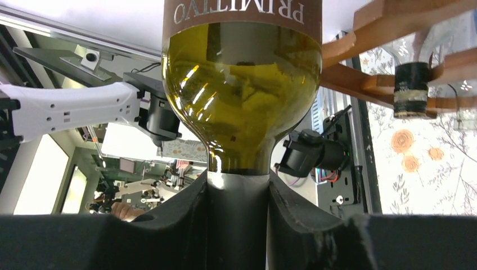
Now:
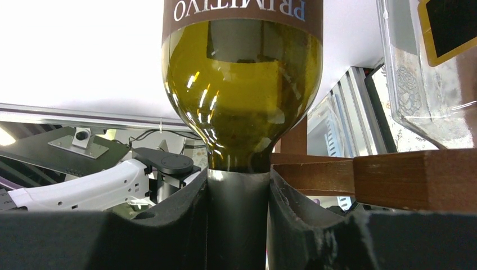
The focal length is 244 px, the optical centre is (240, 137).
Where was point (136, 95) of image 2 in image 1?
[152, 25]
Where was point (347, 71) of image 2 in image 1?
[338, 35]
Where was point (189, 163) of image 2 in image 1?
hidden
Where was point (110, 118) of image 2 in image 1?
[121, 45]
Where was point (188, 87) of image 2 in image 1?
moved
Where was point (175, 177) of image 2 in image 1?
hidden
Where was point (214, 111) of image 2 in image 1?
moved
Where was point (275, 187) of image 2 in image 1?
on the gripper
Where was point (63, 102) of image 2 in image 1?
[79, 20]
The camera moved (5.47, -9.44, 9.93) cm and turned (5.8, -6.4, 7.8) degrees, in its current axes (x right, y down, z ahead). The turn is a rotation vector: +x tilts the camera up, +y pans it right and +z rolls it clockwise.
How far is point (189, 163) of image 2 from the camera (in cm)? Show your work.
Same point in image 1: hidden, so can't triangulate
Depth ≈ 42.9 cm
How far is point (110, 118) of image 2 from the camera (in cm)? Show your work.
Same point in image 1: (121, 45)
Lens distortion: small
Corrected for the turn = (121, 45) rotated by (-5.8, 6.4, -7.8) degrees = (147, 90)
Parallax in x = 147 - 110 = 37 px
Pixels from centre = 147 - 240 = -93 px
Depth = (focal length × move right - pixels from centre × move ahead) / parallax = (244 × 5.47 - (-93) × 9.93) / 37 = (1334.68 - (-923.49)) / 37 = 2258.17 / 37 = 61.0 cm
